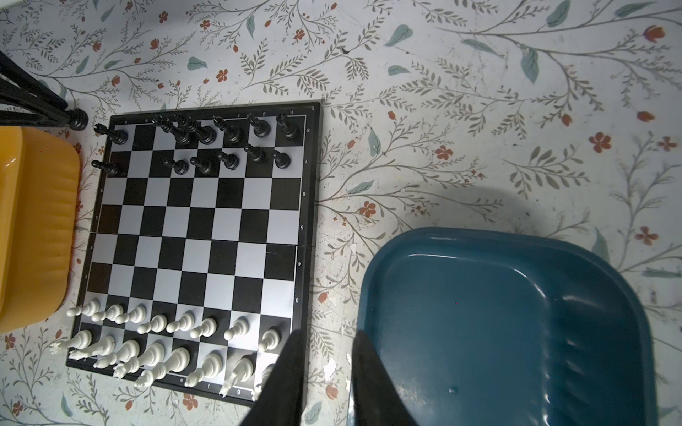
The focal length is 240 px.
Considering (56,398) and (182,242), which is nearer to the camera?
(182,242)

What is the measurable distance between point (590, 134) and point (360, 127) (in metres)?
0.206

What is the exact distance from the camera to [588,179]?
0.683 ft

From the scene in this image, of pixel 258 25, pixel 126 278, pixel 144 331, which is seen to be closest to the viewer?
pixel 144 331

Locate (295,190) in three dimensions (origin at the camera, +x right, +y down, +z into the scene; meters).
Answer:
(-0.035, -0.017, 0.245)

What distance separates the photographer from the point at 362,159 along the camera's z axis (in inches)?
9.91

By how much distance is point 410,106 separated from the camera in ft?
0.818

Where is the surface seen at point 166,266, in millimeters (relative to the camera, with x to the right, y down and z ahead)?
(-178, 60, 262)

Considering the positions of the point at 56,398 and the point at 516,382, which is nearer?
the point at 516,382

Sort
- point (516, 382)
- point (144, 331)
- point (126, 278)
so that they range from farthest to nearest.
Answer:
point (126, 278) > point (144, 331) > point (516, 382)

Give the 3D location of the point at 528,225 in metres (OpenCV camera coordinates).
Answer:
(0.178, 0.015, 0.213)

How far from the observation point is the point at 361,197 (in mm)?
247

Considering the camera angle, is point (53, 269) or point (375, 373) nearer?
point (375, 373)

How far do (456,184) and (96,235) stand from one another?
1.351ft

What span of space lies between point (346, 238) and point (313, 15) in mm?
254

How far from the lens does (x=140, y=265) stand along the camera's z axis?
0.269 m

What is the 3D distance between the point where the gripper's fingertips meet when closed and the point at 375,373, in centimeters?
3.0

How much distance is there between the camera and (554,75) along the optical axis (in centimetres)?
22.5

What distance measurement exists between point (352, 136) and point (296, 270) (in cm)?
14.3

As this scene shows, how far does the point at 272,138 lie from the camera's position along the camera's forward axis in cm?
25.8

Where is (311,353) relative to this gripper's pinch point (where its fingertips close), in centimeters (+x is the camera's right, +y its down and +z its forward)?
(-1.6, 8.4, 14.0)

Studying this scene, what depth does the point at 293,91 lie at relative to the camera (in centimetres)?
28.0

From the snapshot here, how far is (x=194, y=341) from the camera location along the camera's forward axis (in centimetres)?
24.3

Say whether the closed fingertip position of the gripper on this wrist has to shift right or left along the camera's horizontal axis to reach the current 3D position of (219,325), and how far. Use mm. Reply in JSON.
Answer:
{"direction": "left", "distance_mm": 109}

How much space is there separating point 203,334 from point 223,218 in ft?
0.358

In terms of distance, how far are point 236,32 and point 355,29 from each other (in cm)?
15.5

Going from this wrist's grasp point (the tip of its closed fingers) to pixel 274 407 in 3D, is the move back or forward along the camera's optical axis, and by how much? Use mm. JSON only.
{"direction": "back", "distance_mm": 36}
